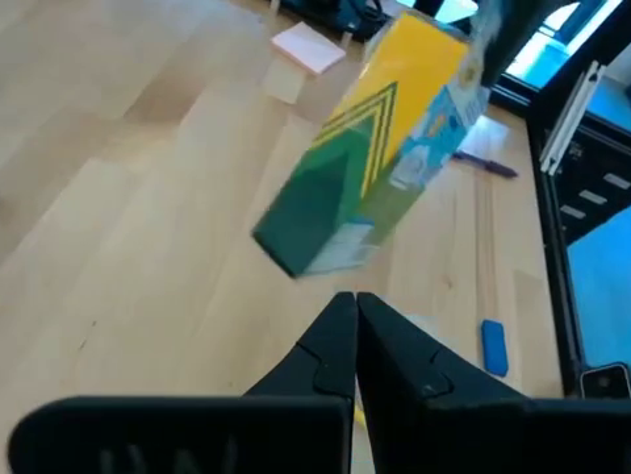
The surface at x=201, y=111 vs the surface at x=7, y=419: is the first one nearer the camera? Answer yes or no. no
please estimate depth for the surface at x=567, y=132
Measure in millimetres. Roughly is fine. roughly 585mm
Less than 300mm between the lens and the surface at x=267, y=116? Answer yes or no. no
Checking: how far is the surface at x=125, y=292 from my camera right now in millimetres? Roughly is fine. roughly 309mm
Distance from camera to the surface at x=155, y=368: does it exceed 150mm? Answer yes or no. yes
